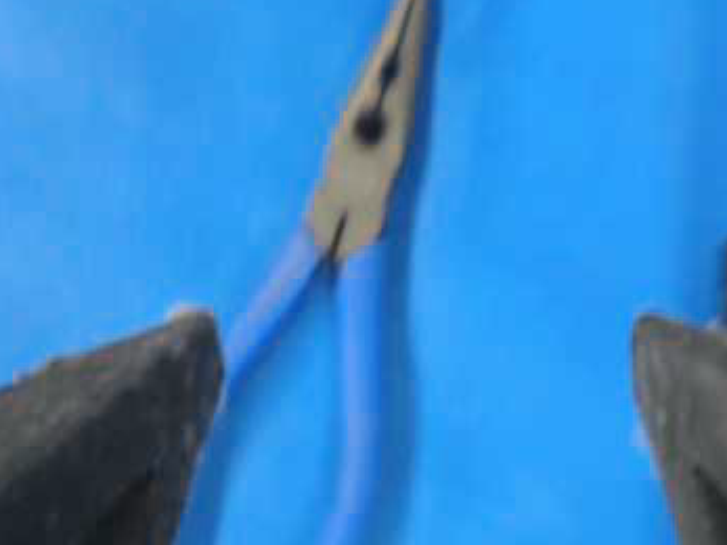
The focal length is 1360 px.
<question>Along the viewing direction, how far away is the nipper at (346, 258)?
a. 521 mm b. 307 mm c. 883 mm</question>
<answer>b</answer>
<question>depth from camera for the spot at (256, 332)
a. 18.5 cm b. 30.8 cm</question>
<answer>b</answer>
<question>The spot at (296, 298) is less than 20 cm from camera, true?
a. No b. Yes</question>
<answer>a</answer>
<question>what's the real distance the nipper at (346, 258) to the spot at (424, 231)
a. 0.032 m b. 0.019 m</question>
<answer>b</answer>
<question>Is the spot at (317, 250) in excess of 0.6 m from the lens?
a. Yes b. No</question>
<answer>b</answer>
